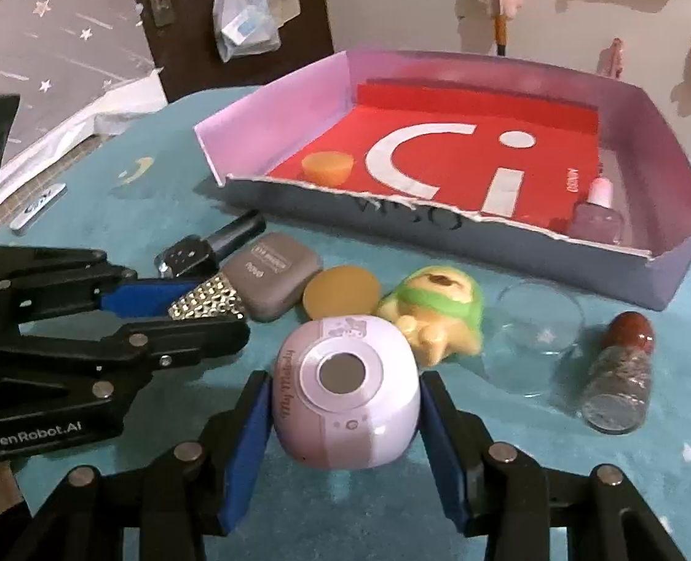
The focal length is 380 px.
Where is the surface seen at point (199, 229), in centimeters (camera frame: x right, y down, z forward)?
(-10.9, -3.8, 26.5)

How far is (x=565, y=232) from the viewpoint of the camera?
0.664 feet

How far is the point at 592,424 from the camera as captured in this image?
0.12m

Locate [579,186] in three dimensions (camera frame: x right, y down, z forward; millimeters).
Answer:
(172, -70, 233)

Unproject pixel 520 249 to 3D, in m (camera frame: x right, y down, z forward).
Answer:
(0.087, -0.015, 0.173)

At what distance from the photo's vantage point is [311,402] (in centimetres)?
10.1

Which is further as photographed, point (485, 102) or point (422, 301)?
point (485, 102)

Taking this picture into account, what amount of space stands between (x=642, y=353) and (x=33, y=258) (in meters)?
0.27

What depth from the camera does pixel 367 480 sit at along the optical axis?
0.13 metres

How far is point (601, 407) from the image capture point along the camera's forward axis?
0.378 ft

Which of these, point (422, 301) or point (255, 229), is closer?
point (422, 301)

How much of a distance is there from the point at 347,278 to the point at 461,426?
10.8cm

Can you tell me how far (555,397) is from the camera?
13.7 cm

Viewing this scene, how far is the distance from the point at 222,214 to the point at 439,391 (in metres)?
0.23

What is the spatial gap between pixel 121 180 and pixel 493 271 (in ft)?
1.32

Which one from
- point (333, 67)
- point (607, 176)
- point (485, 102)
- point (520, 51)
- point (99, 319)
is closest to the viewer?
point (99, 319)

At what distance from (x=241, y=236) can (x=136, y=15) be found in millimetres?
781

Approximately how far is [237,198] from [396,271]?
129 mm

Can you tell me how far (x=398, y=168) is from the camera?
0.28m

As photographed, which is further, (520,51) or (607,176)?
(520,51)

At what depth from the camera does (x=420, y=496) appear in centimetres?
12.1

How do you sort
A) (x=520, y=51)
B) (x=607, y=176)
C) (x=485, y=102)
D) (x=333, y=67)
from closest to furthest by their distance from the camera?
(x=607, y=176)
(x=485, y=102)
(x=333, y=67)
(x=520, y=51)

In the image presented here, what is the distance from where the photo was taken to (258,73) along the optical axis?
3.458ft
